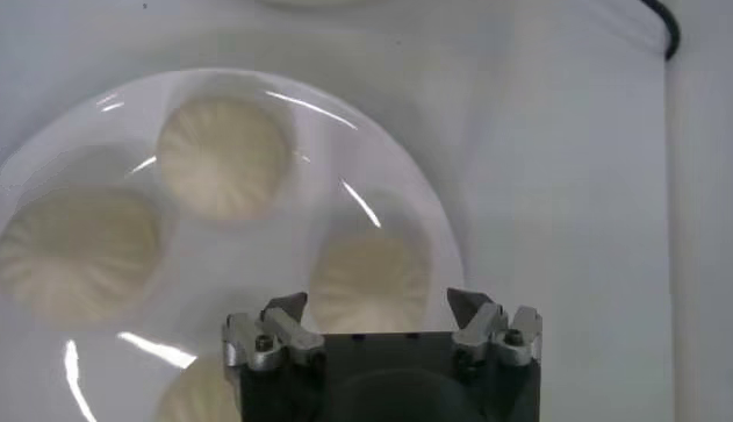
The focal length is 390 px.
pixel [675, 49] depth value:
342 mm
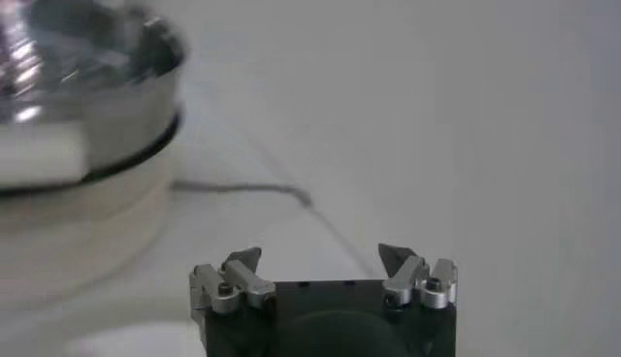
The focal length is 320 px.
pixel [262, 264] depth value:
425 mm
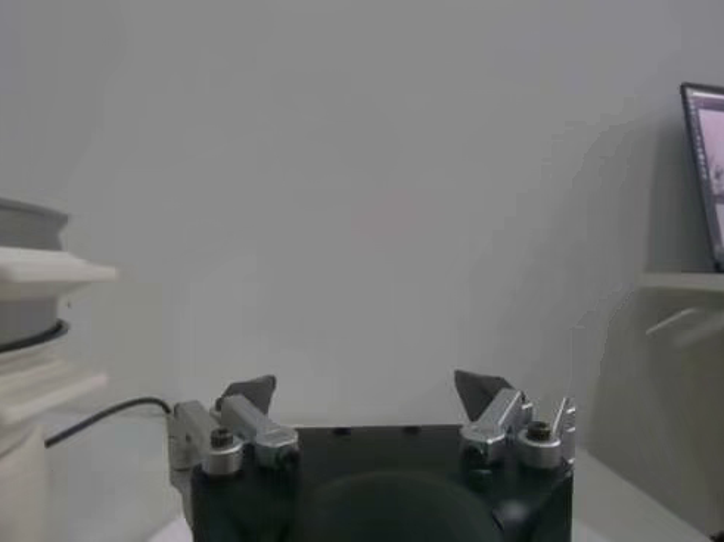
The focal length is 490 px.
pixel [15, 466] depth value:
259 mm
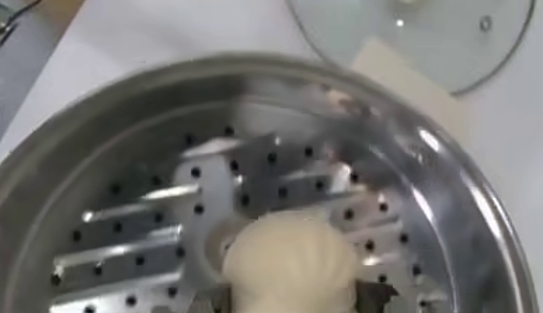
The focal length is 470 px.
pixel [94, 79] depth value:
442 mm
